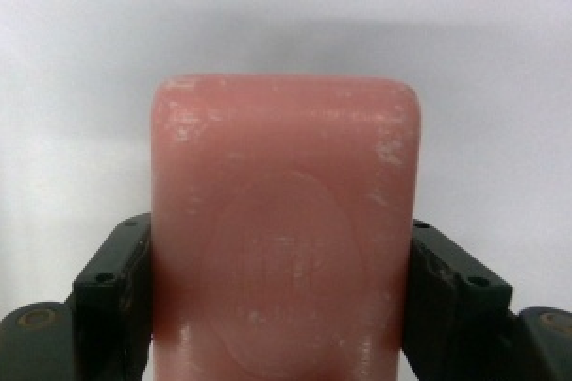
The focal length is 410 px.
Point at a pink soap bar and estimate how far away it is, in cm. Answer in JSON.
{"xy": [284, 149], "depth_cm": 7.3}
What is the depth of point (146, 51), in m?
0.14
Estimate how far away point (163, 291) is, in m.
0.08
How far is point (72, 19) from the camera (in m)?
0.14
